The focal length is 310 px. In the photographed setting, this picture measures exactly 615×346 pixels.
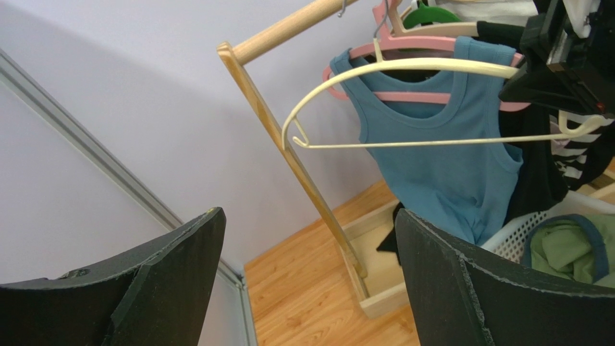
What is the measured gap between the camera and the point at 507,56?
14.05 inches

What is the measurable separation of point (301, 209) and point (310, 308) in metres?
0.289

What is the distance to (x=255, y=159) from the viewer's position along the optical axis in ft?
2.661

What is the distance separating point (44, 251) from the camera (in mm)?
455

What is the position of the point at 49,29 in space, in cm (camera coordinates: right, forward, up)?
(-47.6, 56.1, 26.6)

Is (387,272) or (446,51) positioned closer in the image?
(446,51)

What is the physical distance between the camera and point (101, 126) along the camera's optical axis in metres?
0.662

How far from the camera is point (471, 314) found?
7.8 centimetres

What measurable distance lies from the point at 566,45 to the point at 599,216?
44.9cm

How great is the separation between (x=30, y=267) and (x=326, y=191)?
670 mm

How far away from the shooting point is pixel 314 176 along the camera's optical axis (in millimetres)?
892

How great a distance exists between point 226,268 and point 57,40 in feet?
2.217

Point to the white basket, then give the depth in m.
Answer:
(516, 234), 0.568 m

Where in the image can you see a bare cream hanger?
[404, 66]

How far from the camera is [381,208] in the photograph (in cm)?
81.0

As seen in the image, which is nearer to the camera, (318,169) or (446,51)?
(446,51)

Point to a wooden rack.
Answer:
[289, 144]

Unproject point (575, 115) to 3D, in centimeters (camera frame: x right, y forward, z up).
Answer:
(22.2, 25.9, 5.1)

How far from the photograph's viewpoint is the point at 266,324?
0.771 m

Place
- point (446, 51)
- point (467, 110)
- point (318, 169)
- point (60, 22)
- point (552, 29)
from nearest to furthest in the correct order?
point (552, 29) → point (446, 51) → point (467, 110) → point (60, 22) → point (318, 169)
